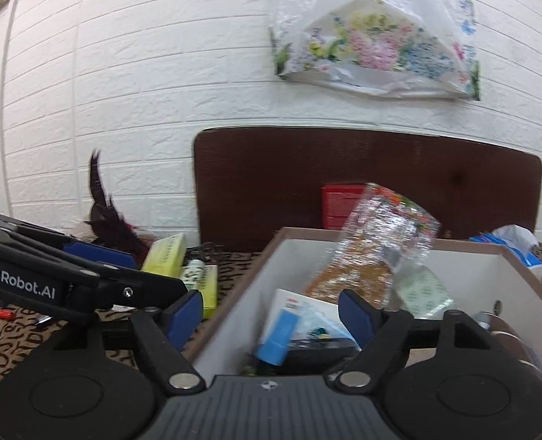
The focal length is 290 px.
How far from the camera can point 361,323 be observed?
108 millimetres

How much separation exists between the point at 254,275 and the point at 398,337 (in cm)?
19.3

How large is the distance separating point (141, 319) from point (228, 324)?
12.7cm

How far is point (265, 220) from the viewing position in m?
0.569

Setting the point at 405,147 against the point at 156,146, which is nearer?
the point at 405,147

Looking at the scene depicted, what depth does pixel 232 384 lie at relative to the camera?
52 mm

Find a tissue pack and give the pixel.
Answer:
(511, 243)

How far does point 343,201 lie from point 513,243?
0.318 metres

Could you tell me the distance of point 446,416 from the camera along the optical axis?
0.118 feet

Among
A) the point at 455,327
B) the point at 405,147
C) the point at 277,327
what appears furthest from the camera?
the point at 405,147

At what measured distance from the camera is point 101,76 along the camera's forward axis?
1.688 ft

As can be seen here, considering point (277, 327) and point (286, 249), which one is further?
point (286, 249)

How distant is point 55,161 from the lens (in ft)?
1.877

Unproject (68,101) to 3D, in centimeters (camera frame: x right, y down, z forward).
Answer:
(-48.5, -28.9, 53.1)

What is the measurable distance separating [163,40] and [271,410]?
25.55 inches

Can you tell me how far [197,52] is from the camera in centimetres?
50.0

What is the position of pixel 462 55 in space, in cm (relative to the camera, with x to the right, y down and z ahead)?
(38.4, -33.7, 42.1)

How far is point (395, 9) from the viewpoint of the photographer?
379 mm
